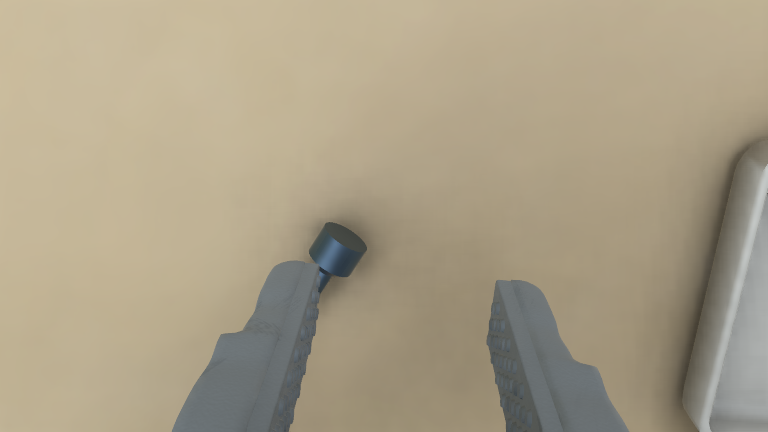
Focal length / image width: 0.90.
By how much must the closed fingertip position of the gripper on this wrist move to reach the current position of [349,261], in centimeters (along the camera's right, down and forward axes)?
(-1.5, -0.8, 2.6)

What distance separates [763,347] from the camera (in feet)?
0.686

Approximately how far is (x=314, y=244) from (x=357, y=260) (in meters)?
0.013

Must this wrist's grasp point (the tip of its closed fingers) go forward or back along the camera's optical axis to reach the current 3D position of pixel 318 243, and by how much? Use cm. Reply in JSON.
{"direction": "forward", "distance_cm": 2.7}

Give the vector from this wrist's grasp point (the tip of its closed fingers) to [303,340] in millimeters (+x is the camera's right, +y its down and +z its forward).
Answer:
(-21, 5, -25)

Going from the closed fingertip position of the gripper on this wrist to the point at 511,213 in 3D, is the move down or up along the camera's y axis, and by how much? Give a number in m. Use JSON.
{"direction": "up", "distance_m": 0.022}

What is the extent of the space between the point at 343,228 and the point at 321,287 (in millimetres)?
18

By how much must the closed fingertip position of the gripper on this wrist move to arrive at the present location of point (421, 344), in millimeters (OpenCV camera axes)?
(7, 19, 48)

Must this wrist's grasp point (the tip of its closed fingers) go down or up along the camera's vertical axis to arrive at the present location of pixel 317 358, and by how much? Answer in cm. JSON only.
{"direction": "down", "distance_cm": 2.4}

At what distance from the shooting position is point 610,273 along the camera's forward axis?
20.6cm

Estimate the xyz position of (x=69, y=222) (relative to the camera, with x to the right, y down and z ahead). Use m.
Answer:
(-0.093, 0.002, 0.206)

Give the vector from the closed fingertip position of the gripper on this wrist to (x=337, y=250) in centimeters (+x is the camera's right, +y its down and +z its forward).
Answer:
(-1.8, -1.1, 2.4)

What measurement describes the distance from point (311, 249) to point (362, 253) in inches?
0.57

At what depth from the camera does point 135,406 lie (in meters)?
0.226

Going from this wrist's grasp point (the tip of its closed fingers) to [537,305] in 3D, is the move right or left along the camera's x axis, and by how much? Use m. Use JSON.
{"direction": "right", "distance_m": 0.028}

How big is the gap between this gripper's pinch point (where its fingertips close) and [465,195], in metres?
0.046

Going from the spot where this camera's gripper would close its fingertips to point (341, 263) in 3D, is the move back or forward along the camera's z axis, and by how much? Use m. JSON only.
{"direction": "forward", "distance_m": 0.025}

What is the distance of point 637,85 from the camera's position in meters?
0.188

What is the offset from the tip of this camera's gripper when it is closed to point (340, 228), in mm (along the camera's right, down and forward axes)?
(-18, -17, 33)

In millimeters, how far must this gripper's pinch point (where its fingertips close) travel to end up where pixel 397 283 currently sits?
42
